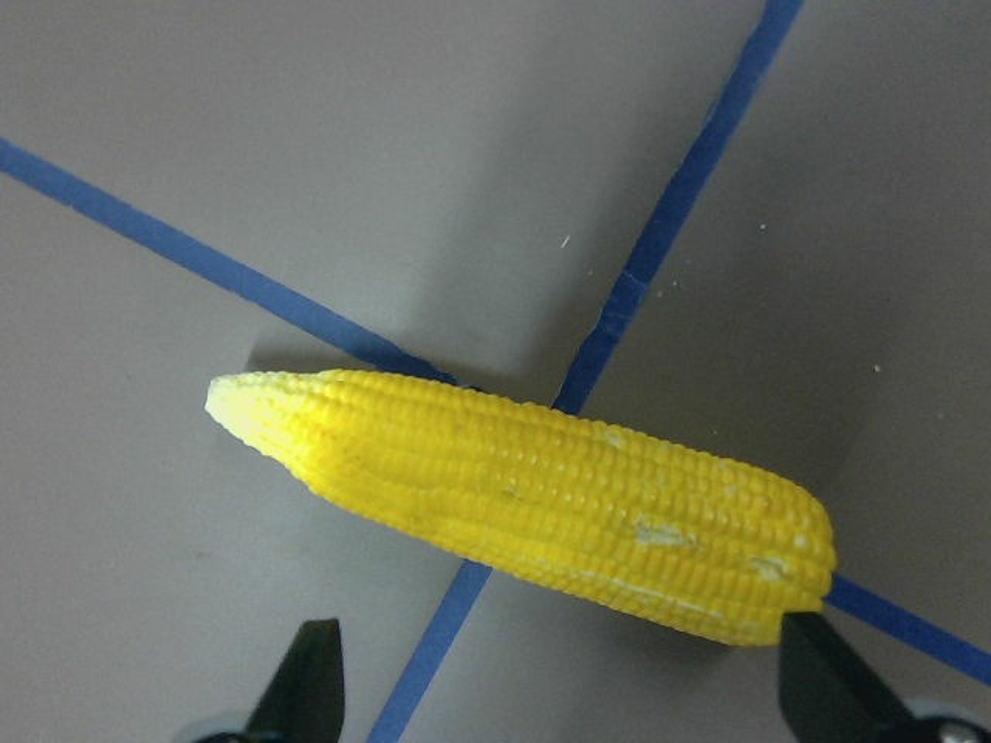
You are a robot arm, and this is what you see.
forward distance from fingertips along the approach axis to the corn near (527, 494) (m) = 0.033
